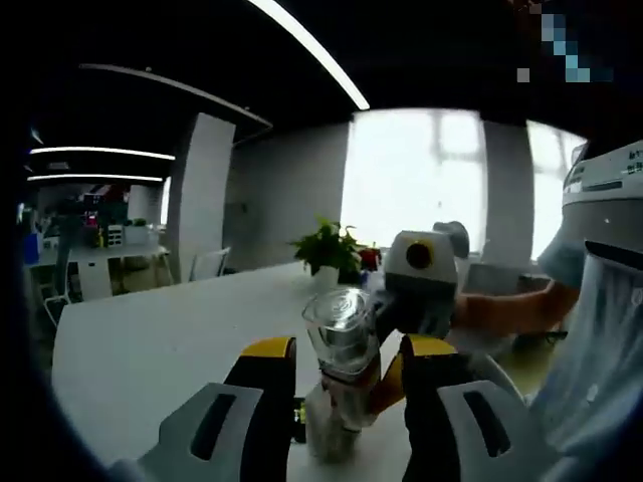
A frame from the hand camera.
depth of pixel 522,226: 1.75 metres.
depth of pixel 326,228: 1.14 metres.
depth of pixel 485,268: 1.33 metres.
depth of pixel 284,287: 1.06 metres.
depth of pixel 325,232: 1.13 metres.
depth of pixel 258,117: 2.46 metres.
